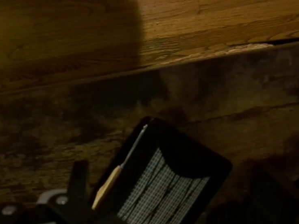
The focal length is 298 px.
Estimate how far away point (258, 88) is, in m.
0.26
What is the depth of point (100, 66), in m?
0.98
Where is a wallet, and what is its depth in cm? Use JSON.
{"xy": [166, 191], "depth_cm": 24.1}
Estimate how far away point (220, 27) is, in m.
0.99
